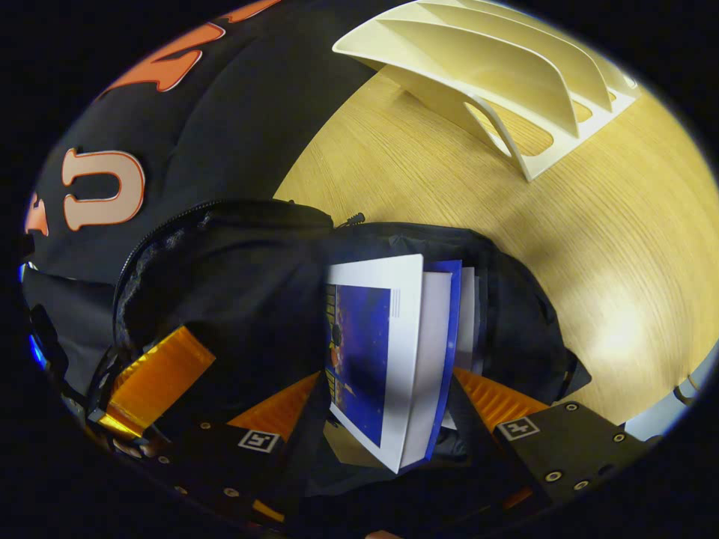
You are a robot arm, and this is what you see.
the point at (519, 207) distance to camera: 0.17 metres.
point-to-point distance the point at (365, 165)–the point at (471, 397): 0.36 metres.
the point at (484, 431) distance to camera: 0.06 metres.
